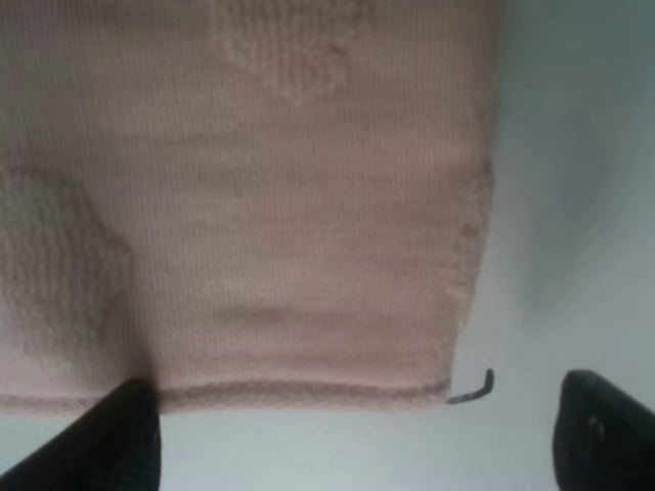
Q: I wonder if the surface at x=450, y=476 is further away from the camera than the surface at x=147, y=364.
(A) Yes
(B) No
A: (A) Yes
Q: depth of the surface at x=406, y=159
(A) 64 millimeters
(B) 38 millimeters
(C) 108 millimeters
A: (C) 108 millimeters
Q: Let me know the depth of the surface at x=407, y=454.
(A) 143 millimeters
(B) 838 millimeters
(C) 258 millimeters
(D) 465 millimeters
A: (A) 143 millimeters
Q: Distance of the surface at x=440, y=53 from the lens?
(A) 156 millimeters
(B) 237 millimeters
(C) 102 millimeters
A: (C) 102 millimeters
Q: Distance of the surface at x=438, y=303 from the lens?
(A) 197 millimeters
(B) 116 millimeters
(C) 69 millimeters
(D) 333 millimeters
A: (B) 116 millimeters
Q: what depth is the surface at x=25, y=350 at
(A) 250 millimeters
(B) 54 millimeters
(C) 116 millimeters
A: (C) 116 millimeters
